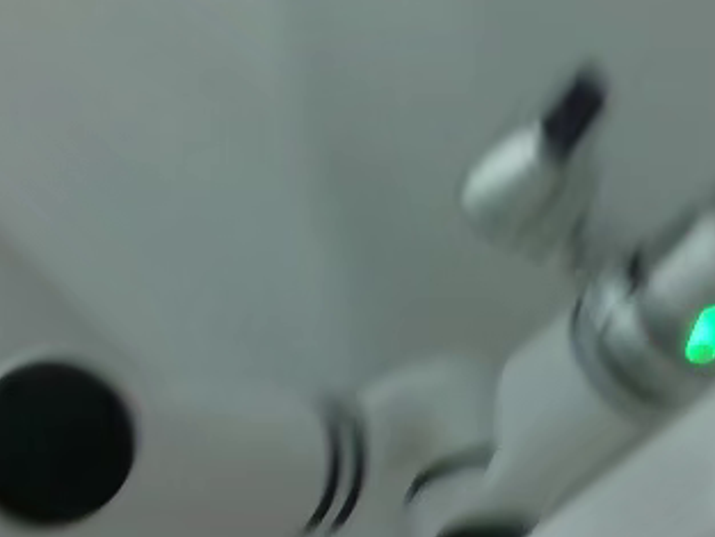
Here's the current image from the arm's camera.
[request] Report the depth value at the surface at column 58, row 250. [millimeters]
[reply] The camera is 1152 millimeters from the surface at column 58, row 250.
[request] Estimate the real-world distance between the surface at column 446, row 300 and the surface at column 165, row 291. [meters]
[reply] About 0.234 meters.
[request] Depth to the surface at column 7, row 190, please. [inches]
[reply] I'd estimate 44.4 inches.
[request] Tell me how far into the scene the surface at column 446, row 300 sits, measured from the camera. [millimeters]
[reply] I'd estimate 1116 millimeters.
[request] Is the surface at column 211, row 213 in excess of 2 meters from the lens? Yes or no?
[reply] No
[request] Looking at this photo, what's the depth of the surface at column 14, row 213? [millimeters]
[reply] 1140 millimeters or so.
